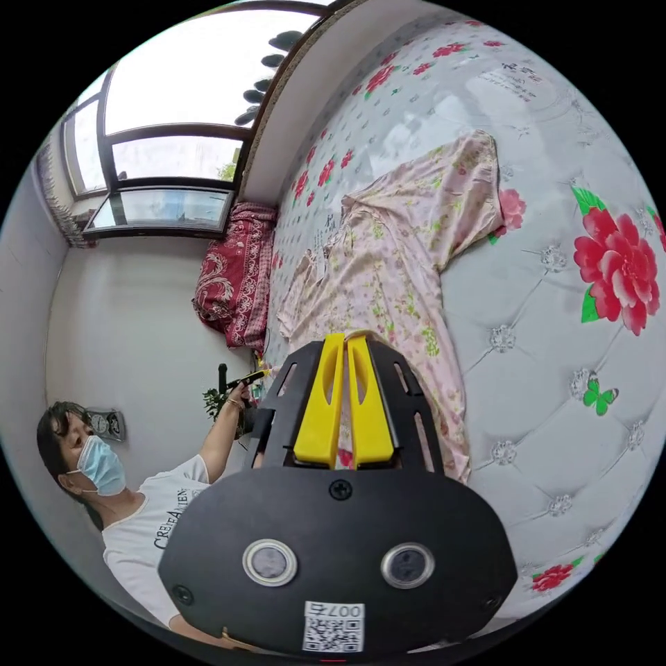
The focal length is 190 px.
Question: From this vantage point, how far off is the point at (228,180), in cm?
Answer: Its depth is about 123.6 centimeters.

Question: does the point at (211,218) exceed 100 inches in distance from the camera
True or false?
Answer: False

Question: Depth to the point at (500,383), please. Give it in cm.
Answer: Looks like 17.3 centimeters.

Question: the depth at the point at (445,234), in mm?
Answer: That's 234 millimeters.

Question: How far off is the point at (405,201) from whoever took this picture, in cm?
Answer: The depth is 29.8 centimeters.

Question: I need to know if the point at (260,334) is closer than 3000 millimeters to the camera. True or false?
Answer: True

